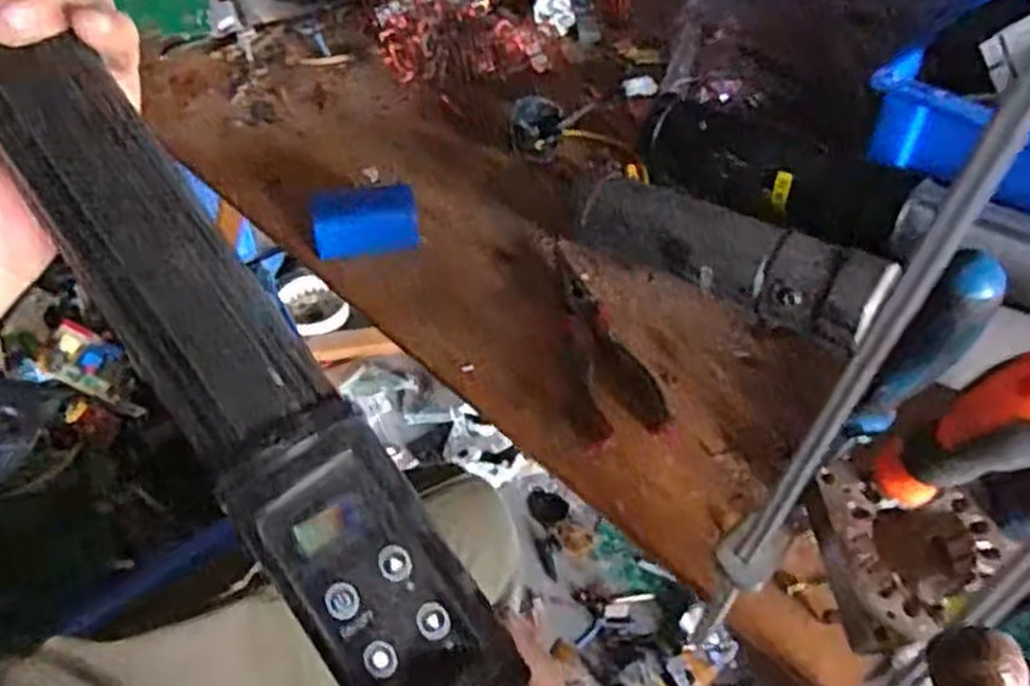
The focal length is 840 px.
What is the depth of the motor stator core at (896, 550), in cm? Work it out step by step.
Edges: (816, 545), (1012, 545)
Real span ≈ 8.0 cm
Apparent span = 1012 - 816 = 196 px
Distance from the camera = focal length × real span / apparent span = 840 × 8.0 / 196 = 34.3 cm
